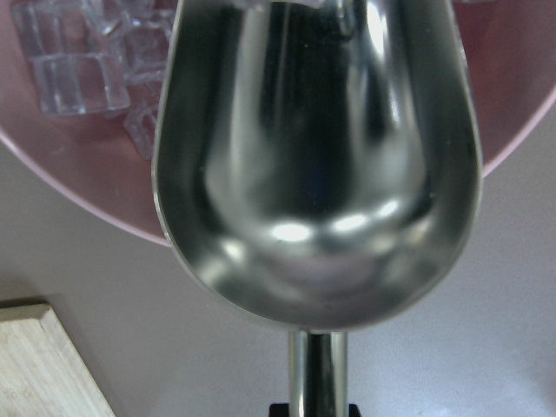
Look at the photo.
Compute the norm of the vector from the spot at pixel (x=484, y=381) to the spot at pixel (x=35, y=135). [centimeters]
About 36.6 cm, straight-line.
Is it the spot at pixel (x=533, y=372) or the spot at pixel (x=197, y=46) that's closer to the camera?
The nearer one is the spot at pixel (x=197, y=46).
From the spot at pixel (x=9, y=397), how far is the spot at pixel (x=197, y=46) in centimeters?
My estimate is 33.4 cm.
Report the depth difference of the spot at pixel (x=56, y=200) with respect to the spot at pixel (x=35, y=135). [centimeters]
Roughly 11.9 cm.
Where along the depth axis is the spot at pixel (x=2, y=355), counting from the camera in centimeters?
Roughly 29.4 cm.
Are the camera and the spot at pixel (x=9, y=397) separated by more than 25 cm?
Yes.
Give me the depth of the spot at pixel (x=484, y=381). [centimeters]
It's 33.6 cm away.
